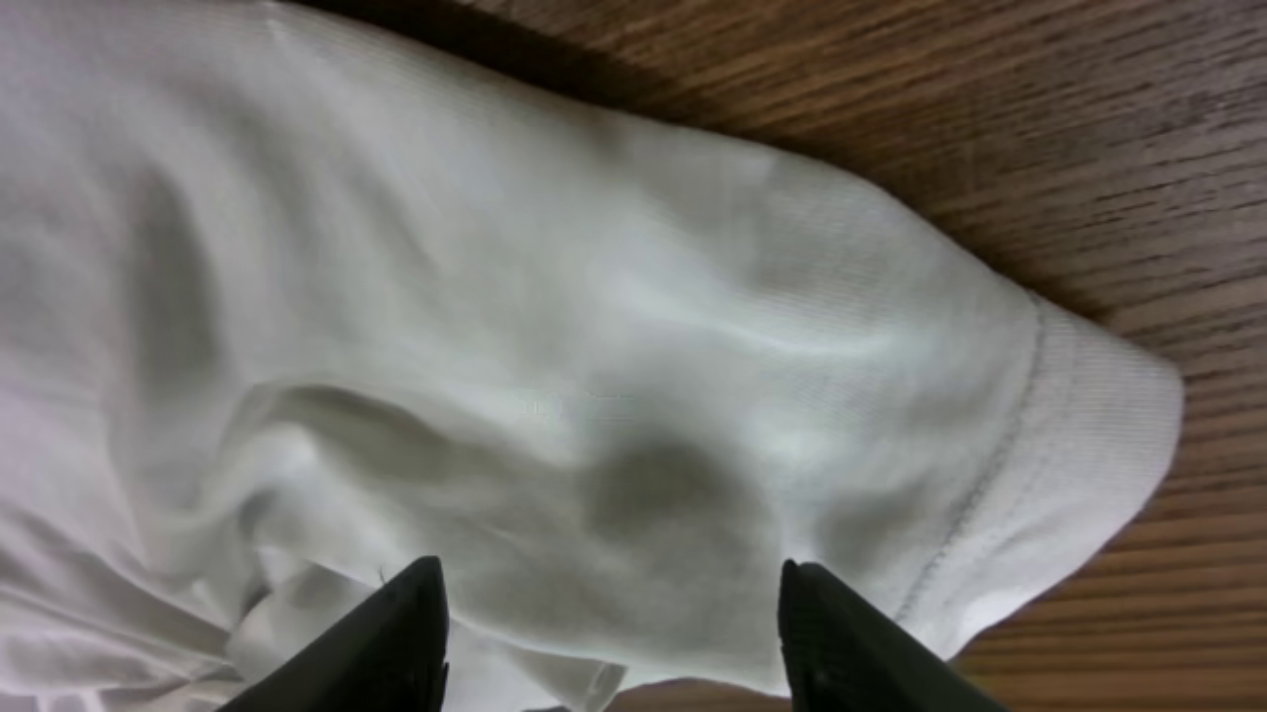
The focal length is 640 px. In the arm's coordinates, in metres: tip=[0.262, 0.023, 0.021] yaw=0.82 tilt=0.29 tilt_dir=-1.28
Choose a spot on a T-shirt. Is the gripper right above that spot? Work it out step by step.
T-shirt: pixel (592, 339)
Spot straight below the gripper: (647, 469)
Offset right in the image ≈ -0.010 m
Offset up in the image ≈ 0.025 m
Image right, in the arm's axes = (cos(yaw), sin(yaw)) = (cos(0.82), sin(0.82)) = (0.682, 0.731)
Image up, in the arm's axes = (-sin(yaw), cos(yaw)) = (-0.731, 0.682)
Move = offset right · image right + offset up · image up = -0.010 · (0.682, 0.731) + 0.025 · (-0.731, 0.682) = (-0.025, 0.010) m
New position = tip + move = (0.262, 0.023) + (-0.025, 0.010) = (0.237, 0.033) m
Length of the move = √((-0.025)² + 0.010²) = 0.027 m
Lined up (within 0.02 m)? 0.027 ≥ 0.02, so no
